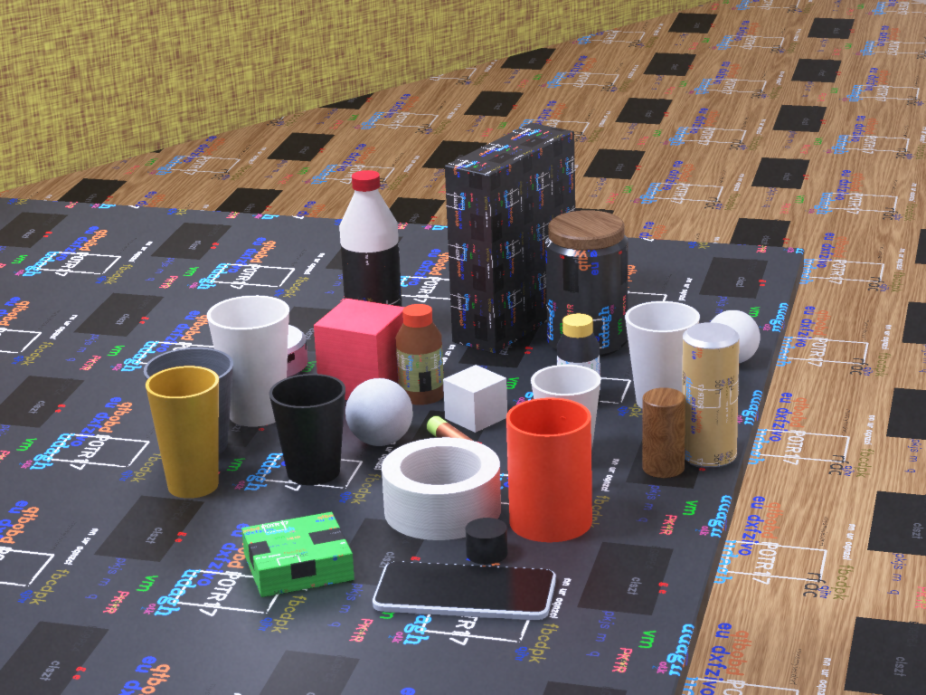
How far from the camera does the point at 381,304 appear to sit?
7.110ft

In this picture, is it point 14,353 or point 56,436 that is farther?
point 14,353

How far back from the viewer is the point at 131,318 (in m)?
2.361

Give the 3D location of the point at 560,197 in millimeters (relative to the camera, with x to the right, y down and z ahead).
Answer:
(107, -164, 2272)

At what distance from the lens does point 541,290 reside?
89.92 inches

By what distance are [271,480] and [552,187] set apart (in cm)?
48.6

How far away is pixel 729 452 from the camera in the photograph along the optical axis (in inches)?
78.04

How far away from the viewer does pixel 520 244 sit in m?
2.228

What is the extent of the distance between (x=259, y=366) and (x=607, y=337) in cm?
38.6

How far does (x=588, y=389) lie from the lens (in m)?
1.962

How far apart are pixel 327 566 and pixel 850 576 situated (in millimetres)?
1629

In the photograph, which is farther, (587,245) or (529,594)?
(587,245)

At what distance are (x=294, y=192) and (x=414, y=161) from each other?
0.336m

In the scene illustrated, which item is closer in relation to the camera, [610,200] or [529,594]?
[529,594]

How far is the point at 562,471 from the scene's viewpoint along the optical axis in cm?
184.4

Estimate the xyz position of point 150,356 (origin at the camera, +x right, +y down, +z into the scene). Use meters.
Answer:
(-0.342, 0.009, 2.267)

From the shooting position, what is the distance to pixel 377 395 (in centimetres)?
202.1
